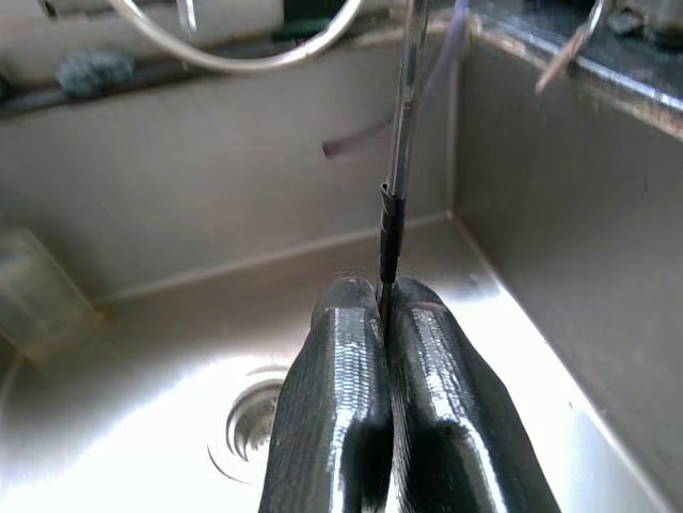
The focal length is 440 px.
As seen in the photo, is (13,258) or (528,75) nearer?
(528,75)

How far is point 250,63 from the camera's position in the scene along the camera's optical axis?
0.359 metres

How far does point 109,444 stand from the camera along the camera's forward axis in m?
0.381

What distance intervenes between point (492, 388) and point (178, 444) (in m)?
0.382

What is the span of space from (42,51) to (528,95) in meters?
0.407

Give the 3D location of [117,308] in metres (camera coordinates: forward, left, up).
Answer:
(0.493, 0.262, -0.058)

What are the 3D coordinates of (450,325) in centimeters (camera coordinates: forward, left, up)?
(7.1, -1.8, -1.1)

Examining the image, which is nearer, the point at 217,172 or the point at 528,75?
the point at 528,75

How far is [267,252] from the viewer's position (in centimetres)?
50.4

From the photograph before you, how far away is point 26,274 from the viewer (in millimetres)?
401

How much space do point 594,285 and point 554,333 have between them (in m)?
0.092

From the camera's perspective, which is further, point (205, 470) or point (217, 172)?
point (217, 172)

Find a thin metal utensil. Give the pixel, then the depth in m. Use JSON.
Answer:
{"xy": [394, 203], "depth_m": 0.081}

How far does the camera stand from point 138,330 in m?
0.467

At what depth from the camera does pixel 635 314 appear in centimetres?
26.0

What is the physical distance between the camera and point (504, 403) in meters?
0.061

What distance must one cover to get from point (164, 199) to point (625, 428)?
44.9cm

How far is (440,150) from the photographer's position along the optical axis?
468mm
